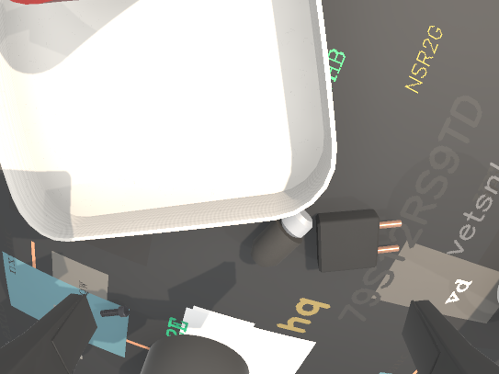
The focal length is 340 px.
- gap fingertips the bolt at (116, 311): 19.5cm
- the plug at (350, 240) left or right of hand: Right
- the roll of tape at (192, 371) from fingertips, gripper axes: 5.3cm to the left, then 13.1cm down, then 8.4cm forward
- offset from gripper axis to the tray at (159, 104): 5.7cm to the left, then 5.6cm up
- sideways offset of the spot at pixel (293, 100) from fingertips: 2.0cm to the right
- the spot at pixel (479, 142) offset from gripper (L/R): 14.5cm to the right
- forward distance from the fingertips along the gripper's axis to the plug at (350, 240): 10.3cm
